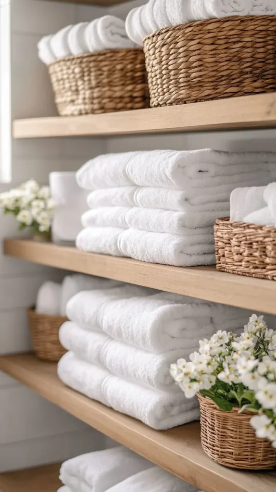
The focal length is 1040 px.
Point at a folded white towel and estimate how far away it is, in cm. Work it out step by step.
Location: (173, 168)
Edges: (76, 174), (275, 162)
Size in the image = sqrt((275 - 76)^2 + (174 - 162)^2) = 199 px
Physical size: about 40.7 cm
Depth = focal length * physical size / size in the image = 1040 * 40.7 / 199 = 212.7 cm
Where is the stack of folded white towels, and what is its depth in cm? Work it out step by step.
Location: (137, 349)
Edges: (59, 362), (242, 326)
Size in the image = sqrt((242 - 59)^2 + (362 - 326)^2) = 187 px
Physical size: about 39.1 cm
Depth = focal length * physical size / size in the image = 1040 * 39.1 / 187 = 217.5 cm
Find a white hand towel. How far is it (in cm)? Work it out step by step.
Location: (127, 395)
Edges: (57, 368), (195, 419)
Size in the image = sqrt((195 - 57)^2 + (419 - 368)^2) = 147 px
Physical size: about 30.7 cm
Depth = focal length * physical size / size in the image = 1040 * 30.7 / 147 = 217.2 cm
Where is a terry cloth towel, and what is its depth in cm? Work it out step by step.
Location: (152, 318)
Edges: (66, 311), (243, 324)
Size in the image = sqrt((243 - 66)^2 + (324 - 311)^2) = 177 px
Physical size: about 37.1 cm
Depth = focal length * physical size / size in the image = 1040 * 37.1 / 177 = 218.0 cm
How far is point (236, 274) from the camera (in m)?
1.958
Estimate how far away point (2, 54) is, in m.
2.741
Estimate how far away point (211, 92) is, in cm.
199.0
